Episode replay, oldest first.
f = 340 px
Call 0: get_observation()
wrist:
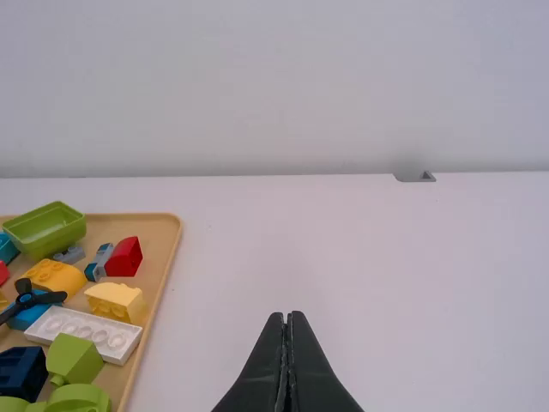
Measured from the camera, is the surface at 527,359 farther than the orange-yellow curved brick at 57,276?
No.
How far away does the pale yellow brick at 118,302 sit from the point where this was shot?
Around 0.294 meters.
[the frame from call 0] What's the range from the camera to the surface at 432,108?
Maybe 0.545 meters.
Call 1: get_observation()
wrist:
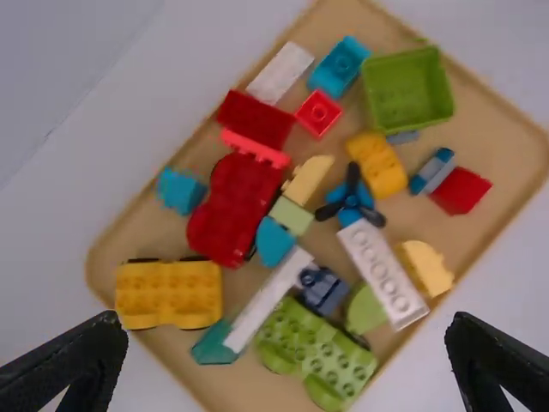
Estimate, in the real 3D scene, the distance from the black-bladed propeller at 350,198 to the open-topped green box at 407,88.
0.102 meters
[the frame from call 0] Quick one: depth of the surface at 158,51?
Around 0.484 meters.
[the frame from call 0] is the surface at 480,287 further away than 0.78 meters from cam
No.
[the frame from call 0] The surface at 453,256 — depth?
Roughly 0.393 meters.
